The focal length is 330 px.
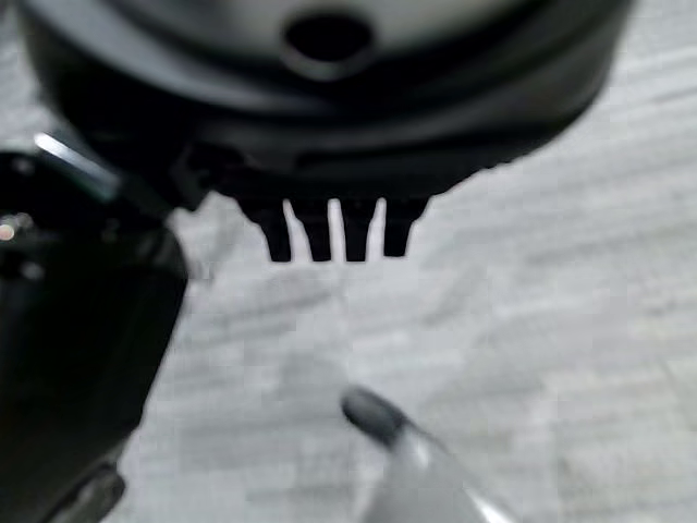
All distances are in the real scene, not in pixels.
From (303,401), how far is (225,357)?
20.8 cm

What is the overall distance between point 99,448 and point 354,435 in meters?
0.590

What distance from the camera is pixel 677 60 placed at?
23.68 inches

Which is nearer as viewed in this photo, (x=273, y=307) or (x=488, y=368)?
(x=488, y=368)

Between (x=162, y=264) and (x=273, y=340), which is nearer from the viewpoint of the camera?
(x=162, y=264)

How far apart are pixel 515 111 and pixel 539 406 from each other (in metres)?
0.602

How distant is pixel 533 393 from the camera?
543mm

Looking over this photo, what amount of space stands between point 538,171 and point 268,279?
593 mm

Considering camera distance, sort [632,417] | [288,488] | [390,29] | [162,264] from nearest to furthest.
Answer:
[390,29], [162,264], [632,417], [288,488]

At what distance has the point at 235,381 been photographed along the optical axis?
0.702m

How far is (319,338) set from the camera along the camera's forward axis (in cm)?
66.8

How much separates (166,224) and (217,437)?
29.00 inches

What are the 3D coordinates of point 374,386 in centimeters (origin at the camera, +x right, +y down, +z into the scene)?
(5.0, 21.0, 61.4)

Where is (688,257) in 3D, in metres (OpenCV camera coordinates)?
(0.557, -0.027, 0.528)

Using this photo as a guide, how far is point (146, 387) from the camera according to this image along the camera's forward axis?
0.280 feet

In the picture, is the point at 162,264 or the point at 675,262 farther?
the point at 675,262

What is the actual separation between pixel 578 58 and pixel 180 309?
0.105m

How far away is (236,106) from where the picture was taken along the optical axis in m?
0.052

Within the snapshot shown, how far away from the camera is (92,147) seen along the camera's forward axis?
6.1 centimetres

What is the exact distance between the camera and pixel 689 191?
549 millimetres

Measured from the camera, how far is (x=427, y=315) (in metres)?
0.618

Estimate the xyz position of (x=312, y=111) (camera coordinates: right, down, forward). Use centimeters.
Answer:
(-0.6, -2.6, 5.3)

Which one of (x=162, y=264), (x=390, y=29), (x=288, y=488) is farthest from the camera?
(x=288, y=488)
